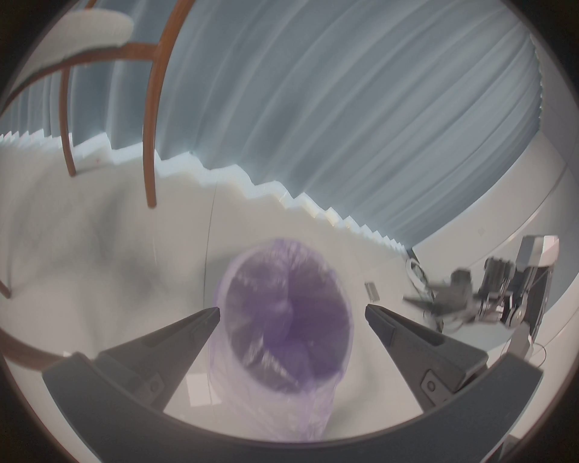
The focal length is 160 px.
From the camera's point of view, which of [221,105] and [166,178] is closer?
[221,105]

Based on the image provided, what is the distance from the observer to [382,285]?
2.945 feet

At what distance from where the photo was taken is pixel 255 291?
18.3 centimetres

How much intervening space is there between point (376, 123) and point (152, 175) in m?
0.830

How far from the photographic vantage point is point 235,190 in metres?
0.605

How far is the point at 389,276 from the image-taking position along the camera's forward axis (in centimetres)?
103.6

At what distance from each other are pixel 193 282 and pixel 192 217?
20.1 centimetres

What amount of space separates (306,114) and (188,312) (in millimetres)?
641

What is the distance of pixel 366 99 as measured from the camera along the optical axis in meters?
0.426

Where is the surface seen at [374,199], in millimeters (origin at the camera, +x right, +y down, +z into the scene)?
(552, -213, 925)

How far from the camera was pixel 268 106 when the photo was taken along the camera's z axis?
451 mm

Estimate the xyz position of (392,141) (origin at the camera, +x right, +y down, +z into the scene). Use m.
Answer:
(0.453, -0.401, 0.553)

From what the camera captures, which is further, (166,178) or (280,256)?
(166,178)

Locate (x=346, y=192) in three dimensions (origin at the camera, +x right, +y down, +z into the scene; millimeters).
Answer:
(291, -207, 767)

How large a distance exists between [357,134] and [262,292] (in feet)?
2.021

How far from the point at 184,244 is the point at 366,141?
2.642 feet

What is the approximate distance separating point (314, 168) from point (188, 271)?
604 mm

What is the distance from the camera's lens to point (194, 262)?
1.210 feet

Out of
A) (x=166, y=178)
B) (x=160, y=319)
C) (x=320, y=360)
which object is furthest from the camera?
(x=166, y=178)

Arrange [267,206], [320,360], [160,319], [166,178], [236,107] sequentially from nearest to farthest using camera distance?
[320,360]
[160,319]
[236,107]
[166,178]
[267,206]

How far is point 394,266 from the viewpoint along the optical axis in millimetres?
1214

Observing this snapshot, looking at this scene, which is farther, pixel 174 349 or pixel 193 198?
pixel 193 198

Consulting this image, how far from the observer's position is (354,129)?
19.59 inches
